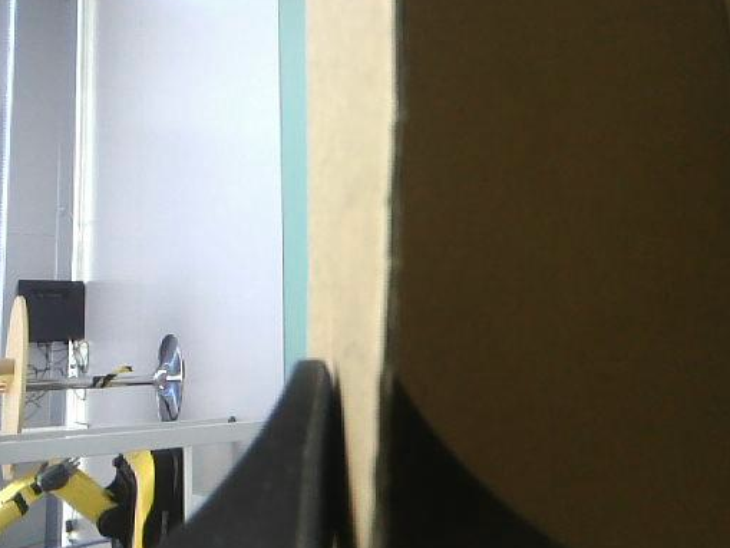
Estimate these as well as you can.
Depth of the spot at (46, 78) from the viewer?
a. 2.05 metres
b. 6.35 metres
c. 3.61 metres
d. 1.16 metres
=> c. 3.61 metres
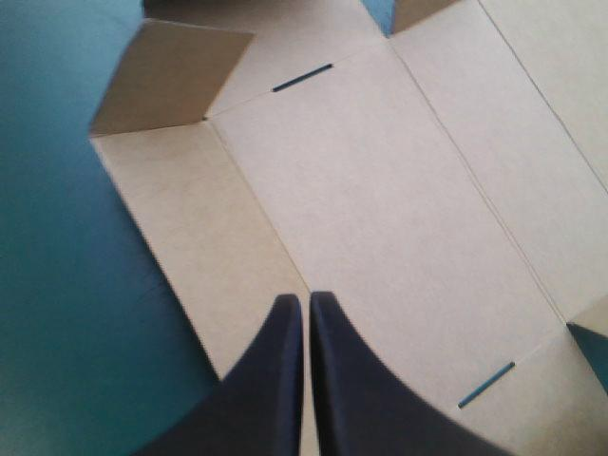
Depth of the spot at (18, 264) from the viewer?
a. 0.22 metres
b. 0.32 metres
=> b. 0.32 metres
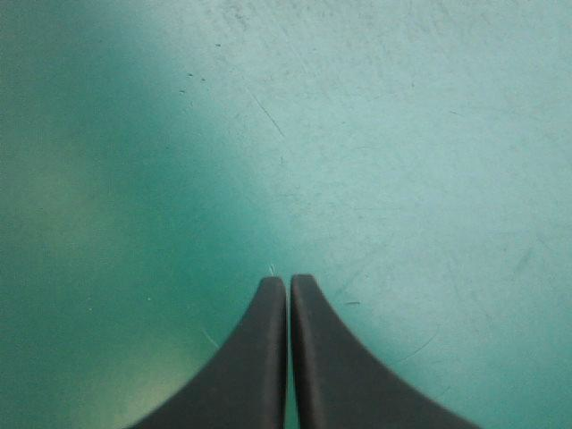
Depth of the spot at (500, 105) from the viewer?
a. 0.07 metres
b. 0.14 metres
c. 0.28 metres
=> c. 0.28 metres
